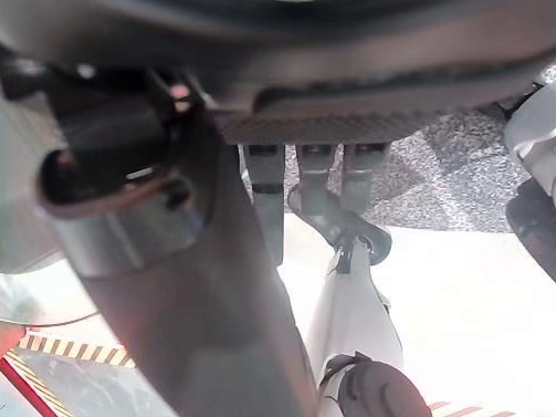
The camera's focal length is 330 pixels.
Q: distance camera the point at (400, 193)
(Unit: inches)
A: 23.4 inches.
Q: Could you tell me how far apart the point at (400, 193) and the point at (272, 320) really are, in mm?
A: 564 millimetres.
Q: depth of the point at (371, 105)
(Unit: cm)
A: 6.5 centimetres.
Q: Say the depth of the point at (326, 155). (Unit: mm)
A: 127 millimetres.
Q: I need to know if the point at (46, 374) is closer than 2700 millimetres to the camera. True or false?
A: True.
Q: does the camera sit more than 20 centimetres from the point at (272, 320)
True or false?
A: False.
